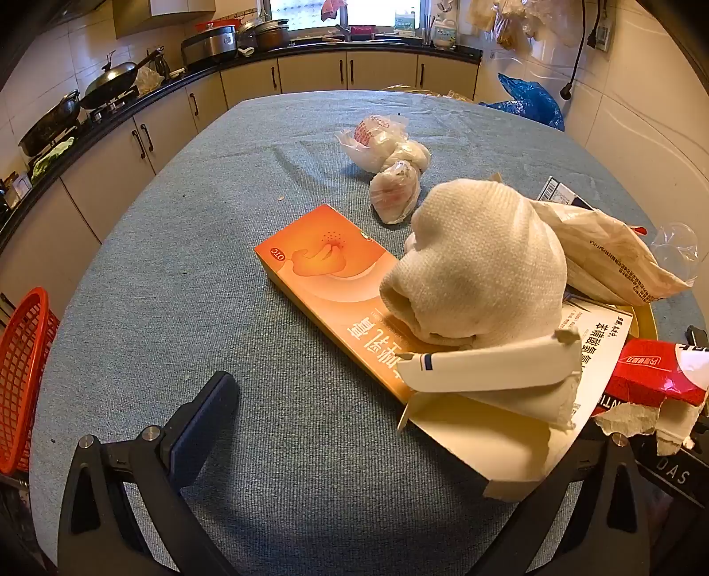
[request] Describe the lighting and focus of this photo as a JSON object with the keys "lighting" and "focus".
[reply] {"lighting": "bright indoor", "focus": "mostly sharp"}
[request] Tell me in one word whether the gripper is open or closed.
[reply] Open
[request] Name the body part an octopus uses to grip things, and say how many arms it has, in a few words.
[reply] Suckers, on eight arms
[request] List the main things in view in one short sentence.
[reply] A cloth-covered table holds an opened orange box, a white bundle of fabric, a knotted plastic bag and other packaging, with kitchen cabinets, pans and a red basket around it.
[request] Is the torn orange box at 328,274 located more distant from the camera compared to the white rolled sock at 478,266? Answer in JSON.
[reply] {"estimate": true}
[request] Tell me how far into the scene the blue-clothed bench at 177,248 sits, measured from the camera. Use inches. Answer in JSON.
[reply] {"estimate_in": 6.3}
